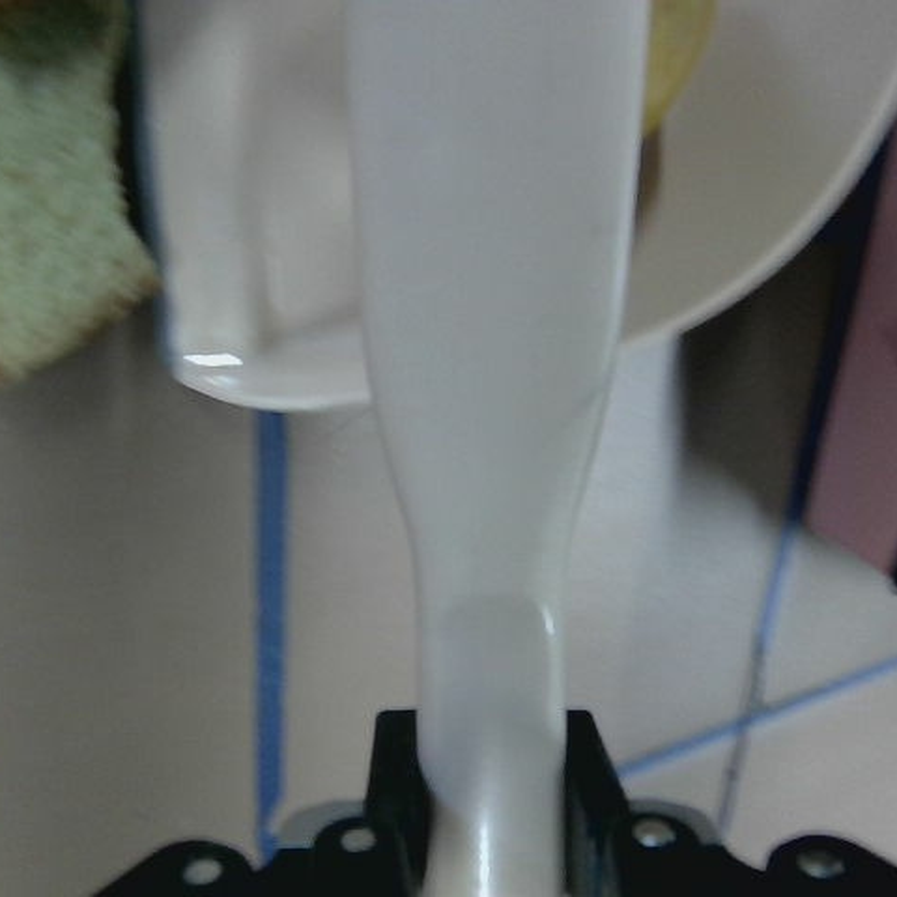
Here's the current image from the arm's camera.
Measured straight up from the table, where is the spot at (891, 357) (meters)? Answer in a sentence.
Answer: Relative to the table, the height of the spot at (891, 357) is 0.023 m.
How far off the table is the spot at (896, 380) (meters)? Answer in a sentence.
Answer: Measured up from the table, the spot at (896, 380) is at 0.027 m.
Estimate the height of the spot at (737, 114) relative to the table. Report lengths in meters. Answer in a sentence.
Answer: The spot at (737, 114) is 0.042 m above the table.
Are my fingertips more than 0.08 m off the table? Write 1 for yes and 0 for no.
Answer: 1
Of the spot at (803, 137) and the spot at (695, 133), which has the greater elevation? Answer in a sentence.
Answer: The one that's higher is the spot at (803, 137).
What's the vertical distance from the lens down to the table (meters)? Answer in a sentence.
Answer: The camera is 0.223 m above the table.
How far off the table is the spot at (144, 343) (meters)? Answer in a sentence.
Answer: Relative to the table, the height of the spot at (144, 343) is 0.000 m.
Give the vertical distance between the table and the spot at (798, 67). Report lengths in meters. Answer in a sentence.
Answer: Measured up from the table, the spot at (798, 67) is at 0.054 m.
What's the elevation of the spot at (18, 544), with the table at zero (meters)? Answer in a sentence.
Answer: Measured up from the table, the spot at (18, 544) is at 0.000 m.
